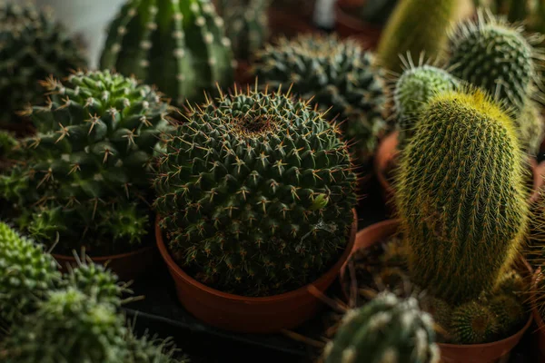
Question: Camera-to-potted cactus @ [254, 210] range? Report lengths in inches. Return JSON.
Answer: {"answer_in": 15.3}

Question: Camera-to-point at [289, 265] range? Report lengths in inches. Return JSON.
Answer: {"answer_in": 15.8}

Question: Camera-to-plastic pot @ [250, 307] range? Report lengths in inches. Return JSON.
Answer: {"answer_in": 16.3}

